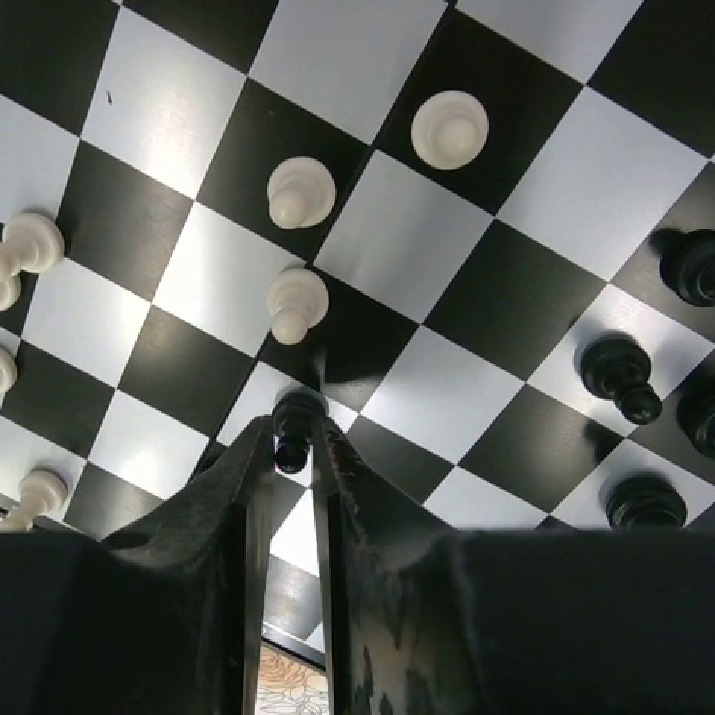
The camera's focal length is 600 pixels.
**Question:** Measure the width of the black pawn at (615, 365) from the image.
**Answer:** 1.4 centimeters

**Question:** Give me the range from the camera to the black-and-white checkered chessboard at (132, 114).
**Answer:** 14.0 centimeters

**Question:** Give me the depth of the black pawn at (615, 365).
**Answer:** 14.1 centimeters

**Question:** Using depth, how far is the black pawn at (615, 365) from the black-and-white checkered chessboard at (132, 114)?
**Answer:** 12.9 centimeters

